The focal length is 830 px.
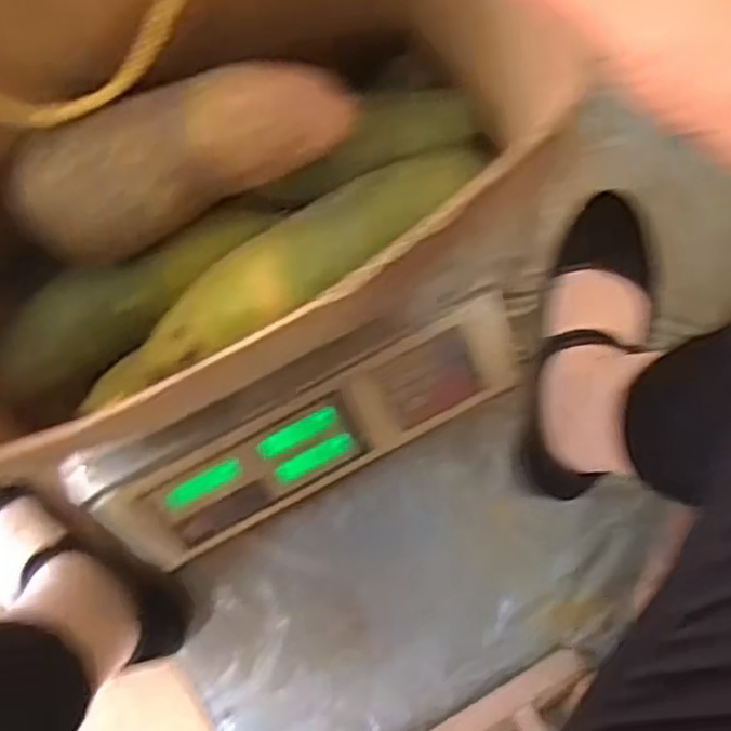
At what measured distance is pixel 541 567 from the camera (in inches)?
26.68

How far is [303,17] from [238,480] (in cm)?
32.8

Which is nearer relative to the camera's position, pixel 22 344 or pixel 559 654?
pixel 22 344

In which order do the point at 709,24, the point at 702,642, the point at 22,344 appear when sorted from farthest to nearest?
the point at 22,344 > the point at 702,642 > the point at 709,24

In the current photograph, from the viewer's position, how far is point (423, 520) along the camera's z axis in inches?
26.91

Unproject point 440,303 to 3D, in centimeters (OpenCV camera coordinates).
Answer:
(5.4, -3.8, 59.7)

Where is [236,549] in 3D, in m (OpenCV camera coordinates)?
(-0.107, 0.159, 0.683)

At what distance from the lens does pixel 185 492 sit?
64.2 cm

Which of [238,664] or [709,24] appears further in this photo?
[238,664]

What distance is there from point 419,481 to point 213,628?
21.6 cm

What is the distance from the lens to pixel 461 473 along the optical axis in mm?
686

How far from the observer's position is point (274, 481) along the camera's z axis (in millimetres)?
664

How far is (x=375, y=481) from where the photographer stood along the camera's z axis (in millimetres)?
687

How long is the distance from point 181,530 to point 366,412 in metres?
0.18

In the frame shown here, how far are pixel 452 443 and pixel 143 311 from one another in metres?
0.28

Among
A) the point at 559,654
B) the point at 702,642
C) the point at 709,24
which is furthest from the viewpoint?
the point at 559,654

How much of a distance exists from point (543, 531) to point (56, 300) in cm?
41.4

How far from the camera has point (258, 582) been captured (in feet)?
2.25

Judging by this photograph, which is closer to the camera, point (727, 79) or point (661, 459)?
point (727, 79)

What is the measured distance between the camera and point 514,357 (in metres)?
0.66

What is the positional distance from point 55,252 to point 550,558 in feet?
1.46

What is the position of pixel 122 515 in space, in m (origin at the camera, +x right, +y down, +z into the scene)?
(-0.184, 0.119, 0.630)

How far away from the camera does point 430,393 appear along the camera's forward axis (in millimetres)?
679
